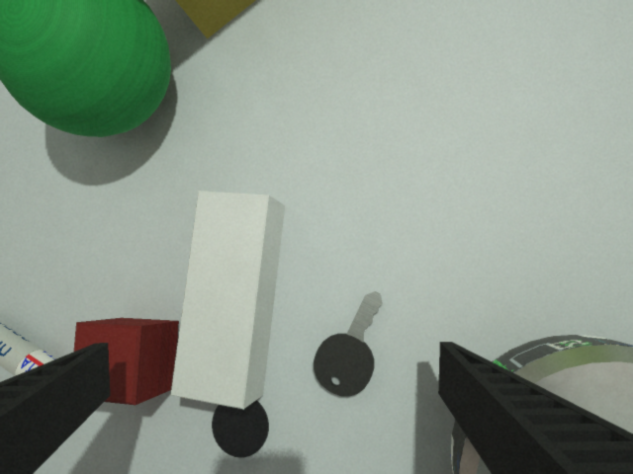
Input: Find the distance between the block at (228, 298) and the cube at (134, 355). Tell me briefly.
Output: Approximately 0.040 m.
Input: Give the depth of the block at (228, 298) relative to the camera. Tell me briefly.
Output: 0.157 m.
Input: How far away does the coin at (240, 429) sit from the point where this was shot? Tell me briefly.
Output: Around 0.170 m.
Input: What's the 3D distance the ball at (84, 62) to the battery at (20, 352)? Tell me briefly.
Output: Straight line: 0.126 m.
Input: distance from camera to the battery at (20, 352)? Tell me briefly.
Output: Roughly 0.185 m.
